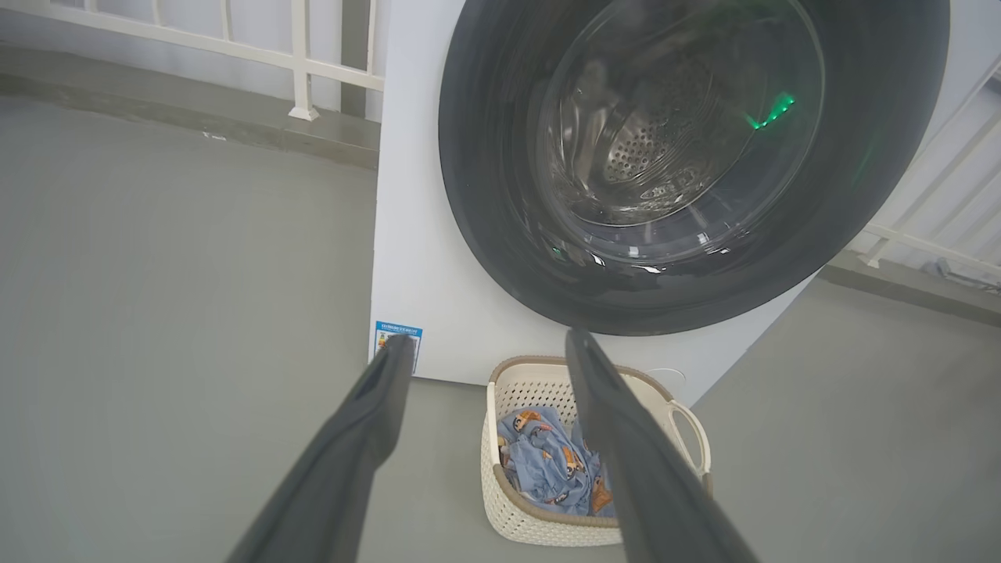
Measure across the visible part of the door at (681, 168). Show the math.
Physical span ≈ 46.0 cm
Opposite edges: (441, 168), (906, 168)
Apparent span = 906 − 441 = 465 px
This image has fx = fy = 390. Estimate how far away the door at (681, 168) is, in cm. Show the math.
Depth = focal length × physical span / apparent span = 390 × 46.0 / 465 = 38.6 cm
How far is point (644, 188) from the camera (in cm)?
48.0
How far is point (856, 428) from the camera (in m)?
0.82
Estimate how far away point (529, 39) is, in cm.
31.6
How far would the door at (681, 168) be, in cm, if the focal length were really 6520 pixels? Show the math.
Depth = focal length × physical span / apparent span = 6520 × 46.0 / 465 = 645.0 cm
